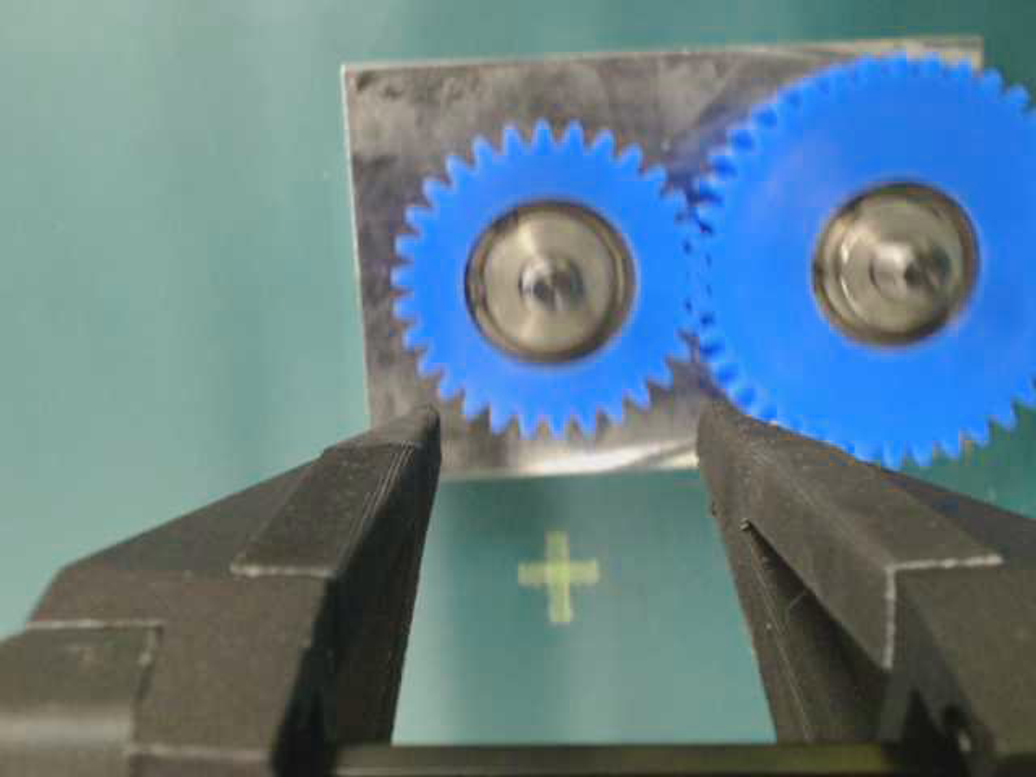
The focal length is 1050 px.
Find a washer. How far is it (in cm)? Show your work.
Position in the image: (499, 292)
Edges: (465, 281), (635, 281)
Size in pixels = 635 - 465 = 170 px
Physical size ≈ 3.5 cm
Depth = focal length * physical size / size in pixels = 1050 * 3.5 / 170 = 21.6 cm
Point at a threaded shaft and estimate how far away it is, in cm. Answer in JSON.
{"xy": [552, 285], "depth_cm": 20.1}
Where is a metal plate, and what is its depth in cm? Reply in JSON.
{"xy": [389, 114], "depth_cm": 24.6}
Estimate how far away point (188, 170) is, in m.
0.273
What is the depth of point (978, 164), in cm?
21.1
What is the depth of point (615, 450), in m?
0.261
